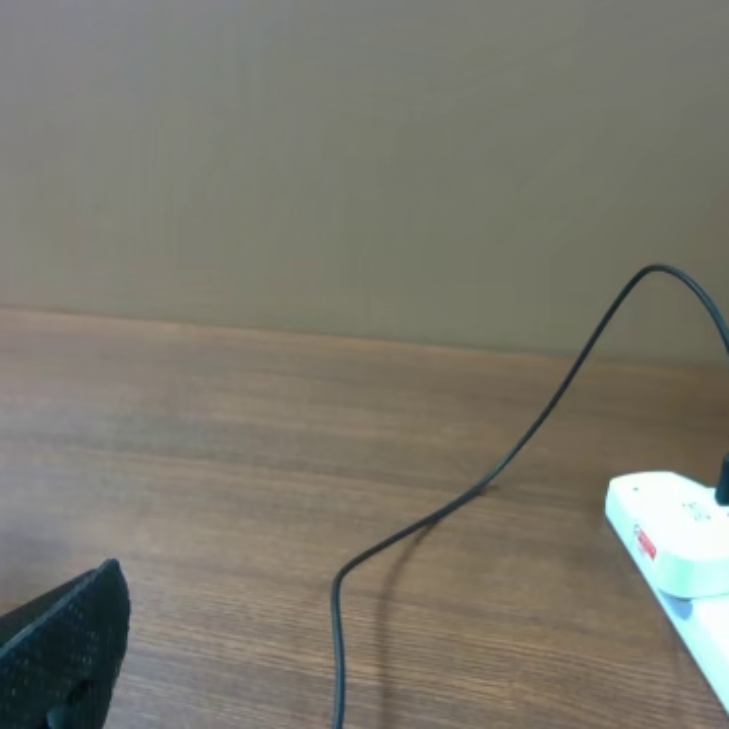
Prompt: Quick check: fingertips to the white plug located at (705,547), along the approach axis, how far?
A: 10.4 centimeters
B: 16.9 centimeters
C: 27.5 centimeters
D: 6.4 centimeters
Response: B

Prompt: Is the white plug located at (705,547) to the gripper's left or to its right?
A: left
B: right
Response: B

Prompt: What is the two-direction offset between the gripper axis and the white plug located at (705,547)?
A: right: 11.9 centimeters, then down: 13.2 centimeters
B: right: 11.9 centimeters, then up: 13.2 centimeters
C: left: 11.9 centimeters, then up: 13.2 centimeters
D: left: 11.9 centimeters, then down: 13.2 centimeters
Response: A

